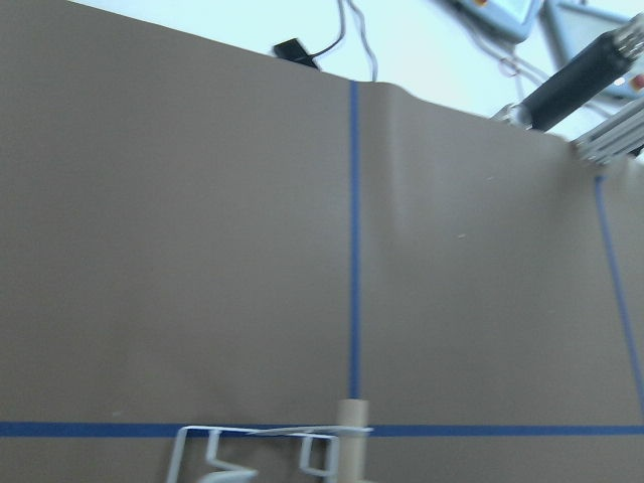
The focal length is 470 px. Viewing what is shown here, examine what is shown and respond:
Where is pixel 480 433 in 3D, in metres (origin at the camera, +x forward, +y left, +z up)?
(0.459, -0.156, -0.186)

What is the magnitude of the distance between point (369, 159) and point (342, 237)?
107 mm

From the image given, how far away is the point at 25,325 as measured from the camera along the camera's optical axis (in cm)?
35.7

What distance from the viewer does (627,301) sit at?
0.59m

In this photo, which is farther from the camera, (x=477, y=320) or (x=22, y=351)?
(x=477, y=320)

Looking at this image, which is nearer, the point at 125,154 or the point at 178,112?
the point at 125,154

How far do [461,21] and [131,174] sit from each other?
0.66 m

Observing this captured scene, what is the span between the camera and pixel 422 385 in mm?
454

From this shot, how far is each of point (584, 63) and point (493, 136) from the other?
0.621ft

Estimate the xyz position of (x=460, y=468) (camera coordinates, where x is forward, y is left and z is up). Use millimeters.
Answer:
(439, -130, -212)

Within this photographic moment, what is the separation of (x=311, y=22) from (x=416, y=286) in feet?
1.47

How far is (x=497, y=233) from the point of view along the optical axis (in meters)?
0.56

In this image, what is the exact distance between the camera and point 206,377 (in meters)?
0.39

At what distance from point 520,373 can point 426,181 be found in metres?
0.24

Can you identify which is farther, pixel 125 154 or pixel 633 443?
pixel 633 443

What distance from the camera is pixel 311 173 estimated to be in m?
0.49

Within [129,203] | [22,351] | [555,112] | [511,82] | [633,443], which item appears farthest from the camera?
[511,82]

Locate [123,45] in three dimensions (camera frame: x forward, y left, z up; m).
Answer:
(0.470, 0.201, 0.200)

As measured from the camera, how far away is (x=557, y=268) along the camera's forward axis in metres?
0.57

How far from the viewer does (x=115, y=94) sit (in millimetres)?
449

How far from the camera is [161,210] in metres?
0.42

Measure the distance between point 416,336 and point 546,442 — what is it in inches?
6.96

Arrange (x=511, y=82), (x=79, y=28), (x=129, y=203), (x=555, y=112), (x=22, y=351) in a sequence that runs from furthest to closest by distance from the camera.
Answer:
(x=511, y=82) → (x=555, y=112) → (x=79, y=28) → (x=129, y=203) → (x=22, y=351)
